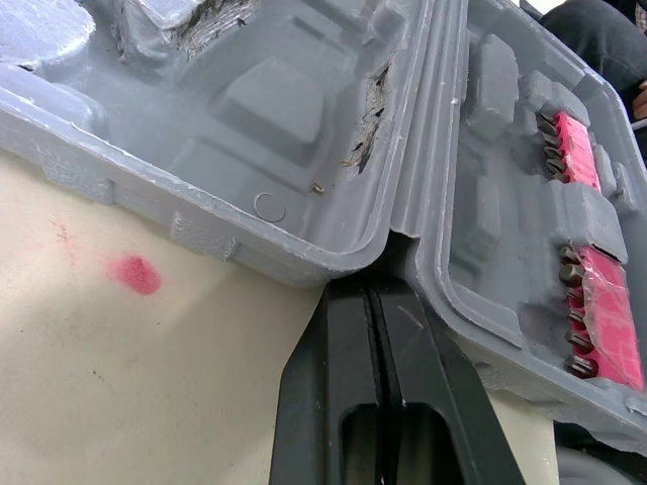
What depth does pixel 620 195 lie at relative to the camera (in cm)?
15.7

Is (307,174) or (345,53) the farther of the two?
(345,53)

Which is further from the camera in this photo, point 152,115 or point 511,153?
point 511,153

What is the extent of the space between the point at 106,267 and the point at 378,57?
113 millimetres

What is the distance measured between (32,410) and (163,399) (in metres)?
0.02

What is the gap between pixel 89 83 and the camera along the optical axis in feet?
0.29

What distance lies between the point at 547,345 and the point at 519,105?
10.9cm

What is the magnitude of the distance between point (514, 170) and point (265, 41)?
99 mm

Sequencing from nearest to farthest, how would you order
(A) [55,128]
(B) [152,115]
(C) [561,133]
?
1. (A) [55,128]
2. (B) [152,115]
3. (C) [561,133]

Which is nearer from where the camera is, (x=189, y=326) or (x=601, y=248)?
(x=189, y=326)

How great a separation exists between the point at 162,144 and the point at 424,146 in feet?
0.21

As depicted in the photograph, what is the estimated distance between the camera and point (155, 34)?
0.300ft

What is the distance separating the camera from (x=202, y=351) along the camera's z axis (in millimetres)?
82

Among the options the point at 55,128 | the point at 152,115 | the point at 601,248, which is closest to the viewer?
the point at 55,128

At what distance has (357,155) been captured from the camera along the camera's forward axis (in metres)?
0.11

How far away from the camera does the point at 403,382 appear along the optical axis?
0.06 meters

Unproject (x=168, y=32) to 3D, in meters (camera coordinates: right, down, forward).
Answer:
(-0.037, -0.049, 0.093)

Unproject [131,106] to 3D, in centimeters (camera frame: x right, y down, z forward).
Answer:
(-4.6, -3.2, 9.2)

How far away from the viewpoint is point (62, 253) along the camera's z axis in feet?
0.26

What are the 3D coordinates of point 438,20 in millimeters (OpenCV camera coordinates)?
(39, -78, 138)

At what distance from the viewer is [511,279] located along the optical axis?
0.12m

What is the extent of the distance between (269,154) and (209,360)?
0.05 metres

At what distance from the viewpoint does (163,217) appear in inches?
3.09
